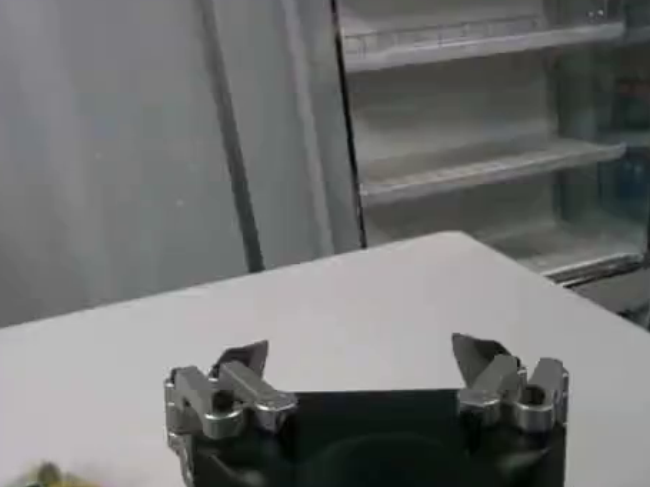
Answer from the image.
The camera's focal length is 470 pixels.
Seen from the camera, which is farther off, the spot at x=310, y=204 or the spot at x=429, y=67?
spot at x=310, y=204
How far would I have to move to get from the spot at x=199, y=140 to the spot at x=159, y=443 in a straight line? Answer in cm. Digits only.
159
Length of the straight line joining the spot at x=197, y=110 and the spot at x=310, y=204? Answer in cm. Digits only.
56
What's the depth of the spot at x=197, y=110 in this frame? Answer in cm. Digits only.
180
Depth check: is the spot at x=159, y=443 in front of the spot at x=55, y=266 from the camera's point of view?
yes
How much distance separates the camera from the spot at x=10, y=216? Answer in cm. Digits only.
176
